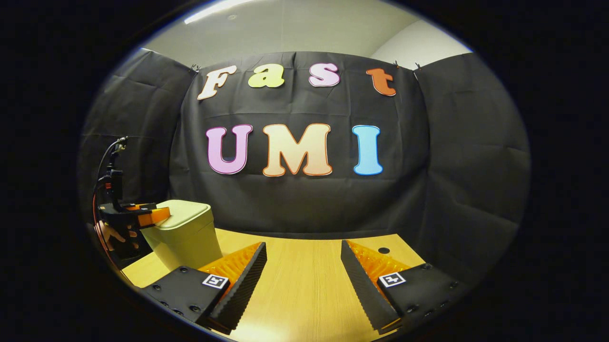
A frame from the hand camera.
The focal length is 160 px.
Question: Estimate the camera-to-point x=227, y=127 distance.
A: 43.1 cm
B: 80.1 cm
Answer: B

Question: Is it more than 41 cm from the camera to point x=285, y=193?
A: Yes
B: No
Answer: A

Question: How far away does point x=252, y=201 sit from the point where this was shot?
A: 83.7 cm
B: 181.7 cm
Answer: A

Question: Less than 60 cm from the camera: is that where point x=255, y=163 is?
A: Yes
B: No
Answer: B

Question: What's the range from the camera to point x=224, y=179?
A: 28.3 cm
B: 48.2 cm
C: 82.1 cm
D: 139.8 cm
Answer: C

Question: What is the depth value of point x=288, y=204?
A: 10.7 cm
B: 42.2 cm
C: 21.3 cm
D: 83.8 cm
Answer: D

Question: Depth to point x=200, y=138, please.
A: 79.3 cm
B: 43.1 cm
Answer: A

